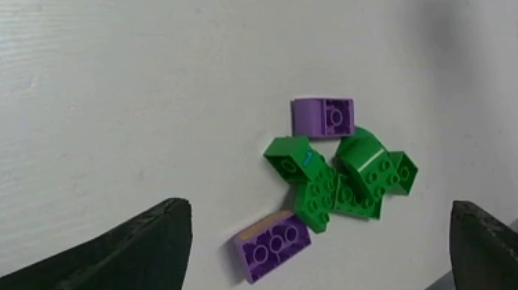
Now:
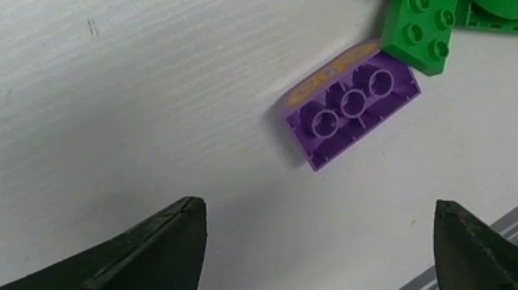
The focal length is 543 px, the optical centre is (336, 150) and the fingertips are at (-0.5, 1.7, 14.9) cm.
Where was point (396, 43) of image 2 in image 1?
[304, 209]
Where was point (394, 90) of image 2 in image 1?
[297, 241]
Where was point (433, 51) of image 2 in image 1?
[322, 218]
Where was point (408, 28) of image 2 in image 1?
[310, 202]
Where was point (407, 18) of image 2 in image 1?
[309, 197]
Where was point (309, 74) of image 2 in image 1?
[248, 226]
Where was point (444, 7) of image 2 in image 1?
[326, 195]
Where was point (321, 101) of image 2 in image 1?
[259, 240]
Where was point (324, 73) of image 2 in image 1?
[259, 224]
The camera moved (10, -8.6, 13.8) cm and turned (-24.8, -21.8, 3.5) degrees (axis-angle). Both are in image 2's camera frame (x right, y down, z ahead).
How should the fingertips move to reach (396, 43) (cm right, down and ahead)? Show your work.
In image 1: (304, 209)
Lens distortion: small
Corrected for the turn = (304, 209) rotated by (24.8, 21.8, -3.5) degrees = (520, -44)
Disparity in x = 520 - 396 = 124 px
Pixels from centre = 520 - 336 = 184 px
Depth = (focal length · move right - pixels from centre · move ahead) / disparity = (543 · 10 - 184 · 13.8) / 124 = (5430 - 2539.2) / 124 = 2890.8 / 124 = 23.3 cm
Right of the camera = (x - centre x) · depth / focal length = (396 - 336) · 23.3 / 543 = 2.6 cm
Down from the camera = (y - centre y) · depth / focal length = (43 - 150) · 23.3 / 543 = -4.6 cm
From the fingertips = (right, down, depth) - fingertips = (2.6, -4.6, 23.3) - (-0.5, 1.7, 14.9) = (3.1, -6.3, 8.4) cm
Between the fingers? no
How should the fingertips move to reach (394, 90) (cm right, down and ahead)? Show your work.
In image 1: (297, 241)
Lens distortion: small
Corrected for the turn = (297, 241) rotated by (24.8, 21.8, -3.5) degrees = (513, -7)
Disparity in x = 513 - 394 = 119 px
Pixels from centre = 513 - 336 = 177 px
Depth = (focal length · move right - pixels from centre · move ahead) / disparity = (543 · 10 - 177 · 13.8) / 119 = (5430 - 2442.6) / 119 = 2987.4 / 119 = 25.1 cm
Right of the camera = (x - centre x) · depth / focal length = (394 - 336) · 25.1 / 543 = 2.7 cm
Down from the camera = (y - centre y) · depth / focal length = (90 - 150) · 25.1 / 543 = -2.8 cm
From the fingertips = (right, down, depth) - fingertips = (2.7, -2.8, 25.1) - (-0.5, 1.7, 14.9) = (3.2, -4.5, 10.2) cm
Between the fingers? no
